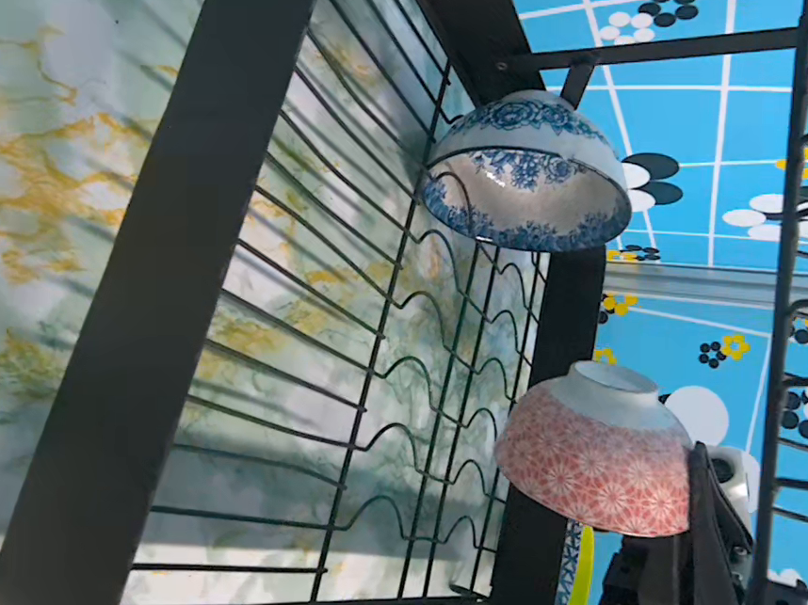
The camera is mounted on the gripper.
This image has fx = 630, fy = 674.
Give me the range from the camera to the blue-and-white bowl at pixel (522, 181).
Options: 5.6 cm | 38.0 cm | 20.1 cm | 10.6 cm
38.0 cm
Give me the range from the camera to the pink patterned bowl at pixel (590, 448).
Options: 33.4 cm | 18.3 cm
33.4 cm
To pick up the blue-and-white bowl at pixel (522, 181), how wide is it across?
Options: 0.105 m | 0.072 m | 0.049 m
0.105 m
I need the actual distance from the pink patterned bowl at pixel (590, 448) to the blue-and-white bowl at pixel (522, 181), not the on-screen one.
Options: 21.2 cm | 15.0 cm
15.0 cm
